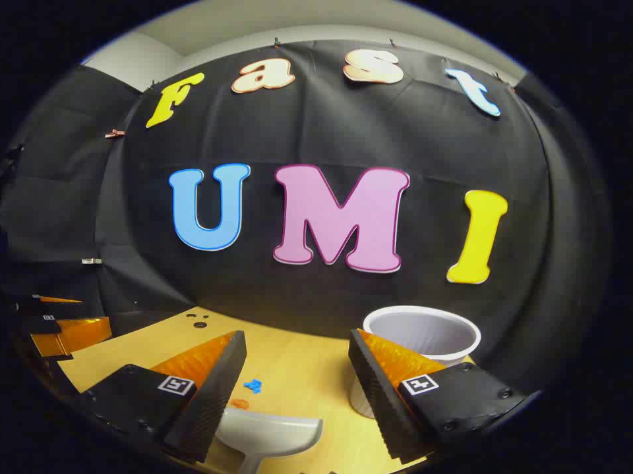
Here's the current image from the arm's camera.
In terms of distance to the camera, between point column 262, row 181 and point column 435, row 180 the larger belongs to point column 262, row 181.
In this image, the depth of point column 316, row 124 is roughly 554 millimetres.
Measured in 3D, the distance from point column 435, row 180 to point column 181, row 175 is 861 millimetres.
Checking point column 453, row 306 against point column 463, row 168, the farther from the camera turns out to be point column 453, row 306.
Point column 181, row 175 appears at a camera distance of 641 millimetres.
